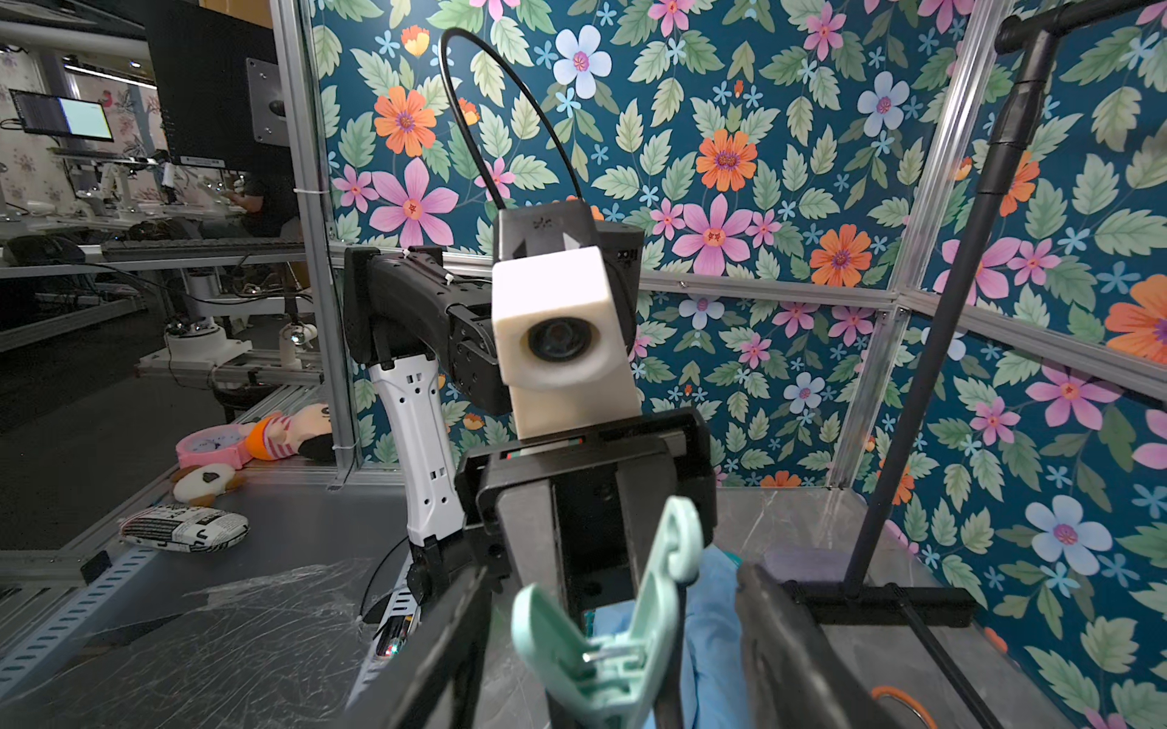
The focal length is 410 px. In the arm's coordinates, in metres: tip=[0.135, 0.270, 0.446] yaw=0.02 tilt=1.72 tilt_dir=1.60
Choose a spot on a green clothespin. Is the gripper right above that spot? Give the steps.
Green clothespin: pixel (605, 656)
Where the gripper would land: (599, 631)
Offset right in the image: about 0.002 m
Offset up in the image: about -0.006 m
Image right, in the arm's axes = (cos(yaw), sin(yaw)) = (cos(0.02), sin(0.02)) = (1.000, 0.020)
Image up, in the arm's axes = (-sin(yaw), cos(yaw)) = (-0.020, 1.000)
Move = offset right * image right + offset up * image up = 0.002 * (1.000, 0.020) + (-0.006) * (-0.020, 1.000) = (0.002, -0.006) m
Goal = tip + move = (0.135, 0.270) + (0.002, -0.006) = (0.137, 0.264) m
Length of the move = sqrt(0.002^2 + (-0.006)^2) = 0.006 m
Lined up (within 0.02 m)? 0.006 < 0.02, so yes
